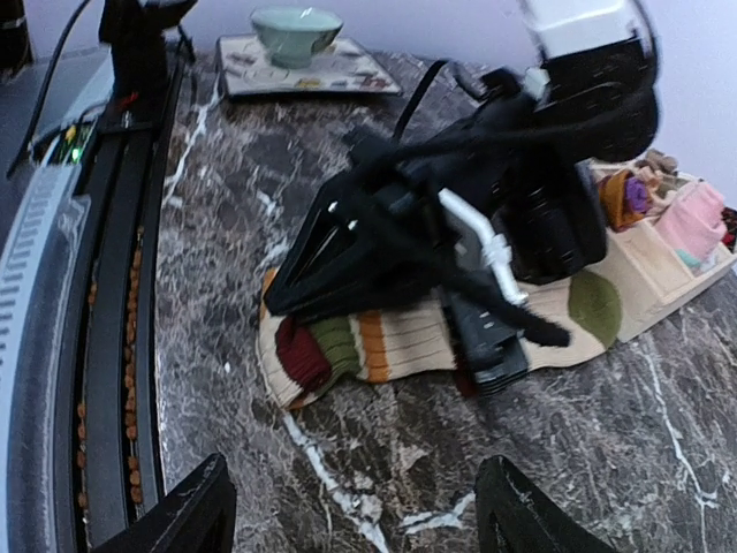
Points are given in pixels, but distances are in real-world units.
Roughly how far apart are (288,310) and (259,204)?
117 millimetres

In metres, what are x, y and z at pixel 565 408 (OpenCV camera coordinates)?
(0.134, 0.084, 0.221)

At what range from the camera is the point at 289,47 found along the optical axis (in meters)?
0.418

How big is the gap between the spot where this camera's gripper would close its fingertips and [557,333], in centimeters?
9.3

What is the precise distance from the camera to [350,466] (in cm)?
18.1

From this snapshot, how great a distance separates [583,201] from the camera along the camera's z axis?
21.6cm

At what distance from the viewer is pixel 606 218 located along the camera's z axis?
0.922ft

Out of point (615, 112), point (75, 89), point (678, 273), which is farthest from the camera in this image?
point (75, 89)

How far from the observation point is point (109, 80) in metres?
0.389

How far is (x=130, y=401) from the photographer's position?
181 mm

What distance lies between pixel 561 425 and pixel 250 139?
0.342 metres

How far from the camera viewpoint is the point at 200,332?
212 millimetres

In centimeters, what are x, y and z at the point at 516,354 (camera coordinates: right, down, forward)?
(6.4, 3.1, 14.9)

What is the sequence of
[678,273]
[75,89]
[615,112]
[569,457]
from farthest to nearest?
[75,89], [678,273], [569,457], [615,112]

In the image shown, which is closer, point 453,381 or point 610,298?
point 453,381

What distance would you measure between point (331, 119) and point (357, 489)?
34.8 cm

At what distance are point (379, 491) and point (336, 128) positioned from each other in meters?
0.331

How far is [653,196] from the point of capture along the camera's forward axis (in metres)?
0.288

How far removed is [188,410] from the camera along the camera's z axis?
18.2 centimetres

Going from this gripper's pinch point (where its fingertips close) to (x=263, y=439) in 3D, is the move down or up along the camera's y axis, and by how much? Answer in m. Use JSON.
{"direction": "down", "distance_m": 0.029}

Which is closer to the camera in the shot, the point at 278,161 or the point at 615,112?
the point at 615,112

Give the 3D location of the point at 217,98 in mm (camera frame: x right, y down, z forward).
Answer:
(-156, -198, 387)

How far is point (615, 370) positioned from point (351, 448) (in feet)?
0.675

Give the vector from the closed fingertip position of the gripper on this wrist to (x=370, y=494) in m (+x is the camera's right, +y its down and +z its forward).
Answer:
(0.006, 0.054, 0.079)

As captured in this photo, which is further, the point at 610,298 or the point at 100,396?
the point at 610,298

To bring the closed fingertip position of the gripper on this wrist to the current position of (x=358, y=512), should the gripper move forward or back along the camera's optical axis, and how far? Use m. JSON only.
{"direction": "forward", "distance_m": 0.072}

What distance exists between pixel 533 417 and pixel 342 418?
11.7cm
